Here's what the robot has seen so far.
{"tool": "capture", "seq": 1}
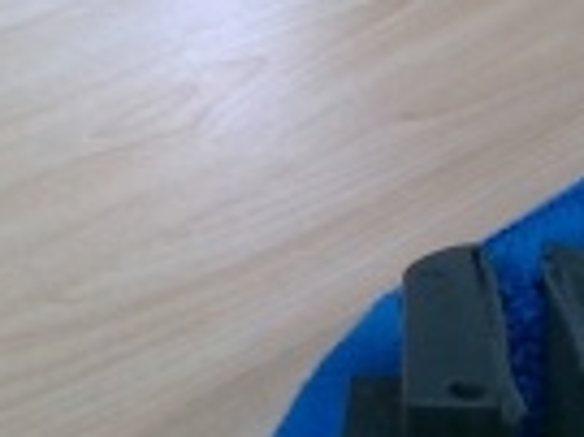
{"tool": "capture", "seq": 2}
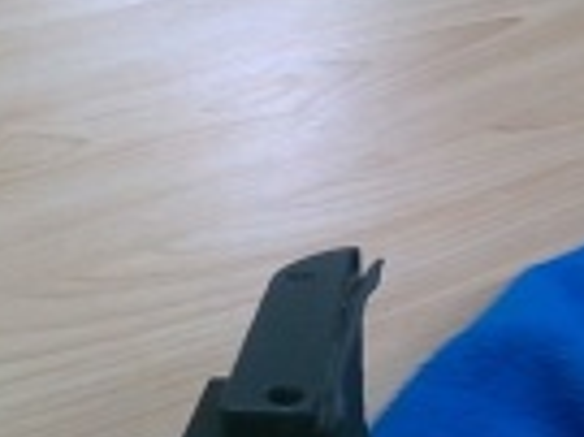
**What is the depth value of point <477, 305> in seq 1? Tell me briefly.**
I'd say 95 millimeters.

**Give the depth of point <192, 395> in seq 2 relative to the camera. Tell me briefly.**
Maybe 212 millimeters.

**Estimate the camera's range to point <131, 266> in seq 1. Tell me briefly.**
That's 246 millimeters.

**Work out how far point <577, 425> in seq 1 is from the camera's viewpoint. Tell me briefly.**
80 millimeters or so.

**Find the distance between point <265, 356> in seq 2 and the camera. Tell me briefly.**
It's roughly 81 millimeters from the lens.

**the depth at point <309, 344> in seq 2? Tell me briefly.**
Approximately 83 millimeters.

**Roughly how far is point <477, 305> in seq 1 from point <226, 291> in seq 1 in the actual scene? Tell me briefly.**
Estimated: 148 millimeters.

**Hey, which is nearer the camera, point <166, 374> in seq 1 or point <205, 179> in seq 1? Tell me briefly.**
Closer: point <166, 374> in seq 1

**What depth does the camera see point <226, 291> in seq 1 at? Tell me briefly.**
Close to 239 millimeters.

